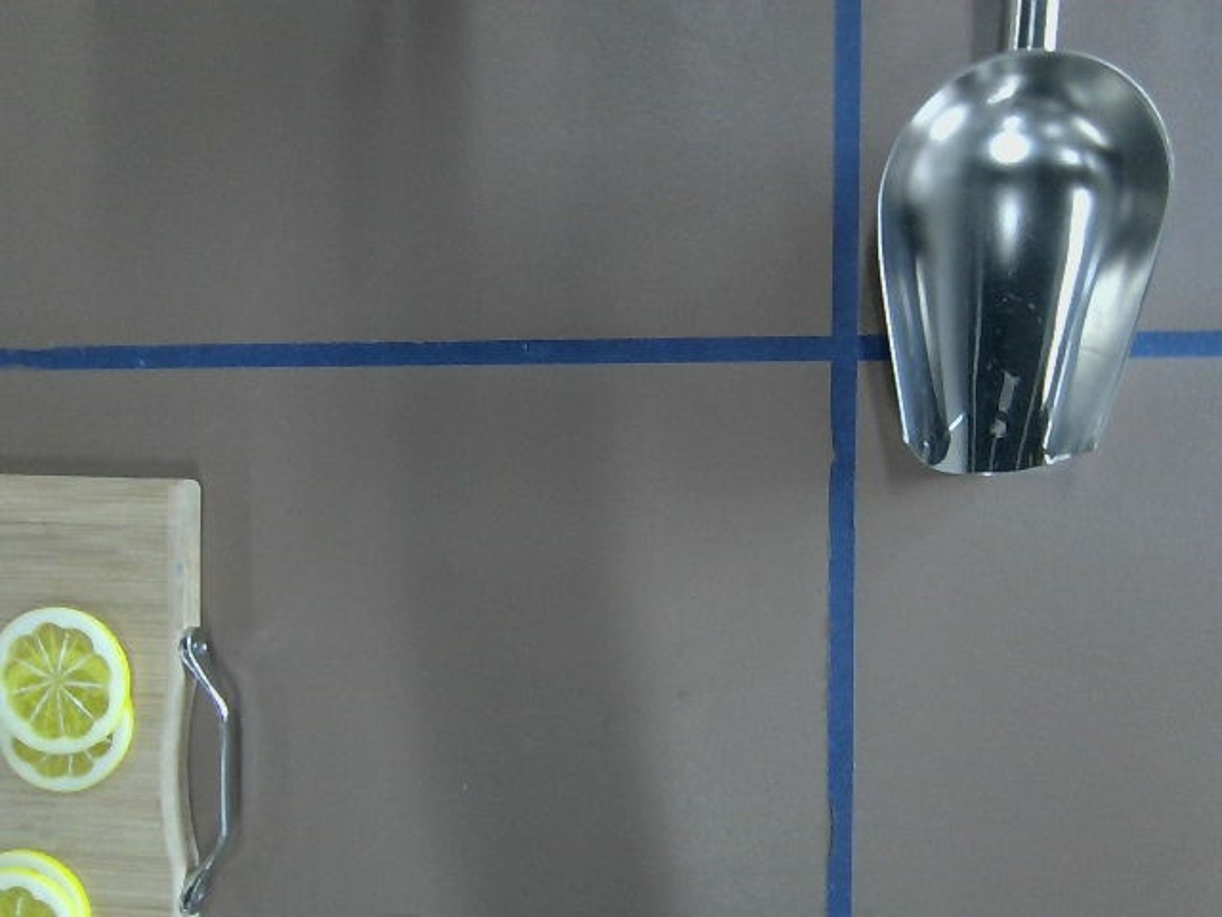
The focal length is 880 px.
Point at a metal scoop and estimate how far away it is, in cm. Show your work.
Position in the image: (1024, 249)
Opposite edges: (964, 473), (1055, 47)
Apparent size = √((1055 − 964)² + (473 − 47)²) = 436 px
Actual size ≈ 15.3 cm
Depth = focal length × actual size / apparent size = 880 × 15.3 / 436 = 30.9 cm
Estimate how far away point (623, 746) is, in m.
0.361
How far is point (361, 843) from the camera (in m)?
0.371
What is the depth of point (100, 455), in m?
0.374
